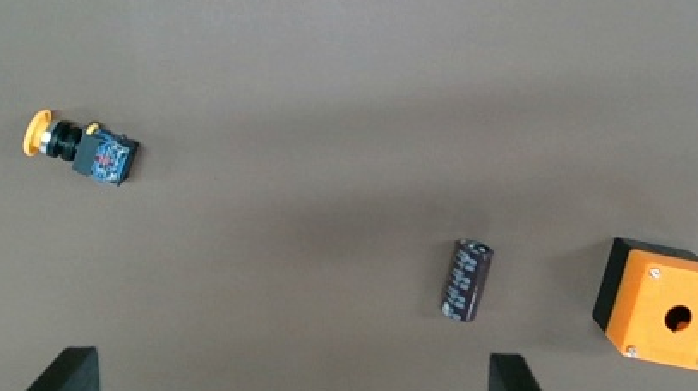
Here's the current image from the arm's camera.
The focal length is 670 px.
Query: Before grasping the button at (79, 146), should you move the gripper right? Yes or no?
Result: No
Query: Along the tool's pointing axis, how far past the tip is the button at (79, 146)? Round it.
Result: Roughly 35 cm
